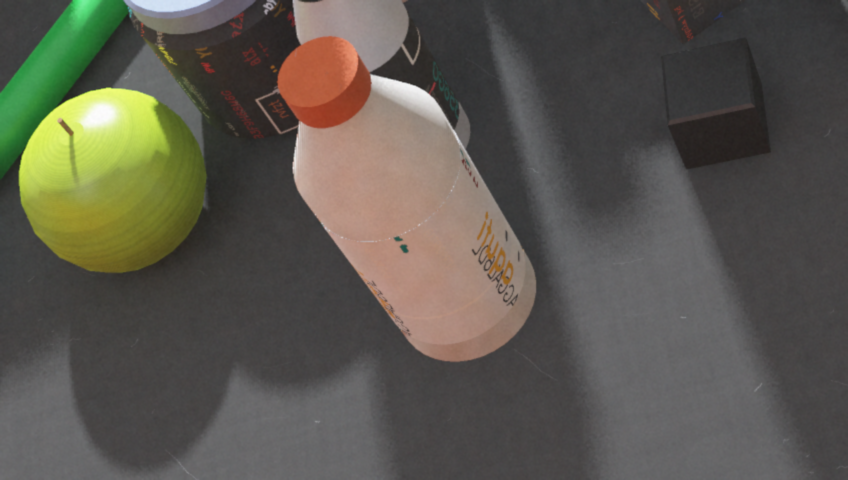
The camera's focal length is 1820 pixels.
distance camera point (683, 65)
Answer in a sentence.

It's roughly 28.8 inches from the lens.

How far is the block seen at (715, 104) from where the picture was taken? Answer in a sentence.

It's roughly 28.2 inches from the lens.

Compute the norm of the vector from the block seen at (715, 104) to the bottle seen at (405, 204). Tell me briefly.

Best guess: 5.7 inches.

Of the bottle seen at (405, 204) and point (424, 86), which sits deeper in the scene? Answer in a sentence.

Point (424, 86) sits farther back.

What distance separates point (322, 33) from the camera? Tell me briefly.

28.2 inches.

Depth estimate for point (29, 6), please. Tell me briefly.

Estimated at 37.1 inches.

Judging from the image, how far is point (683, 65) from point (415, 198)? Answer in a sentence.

My estimate is 5.8 inches.

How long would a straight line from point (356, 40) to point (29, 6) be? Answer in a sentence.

My estimate is 11.4 inches.

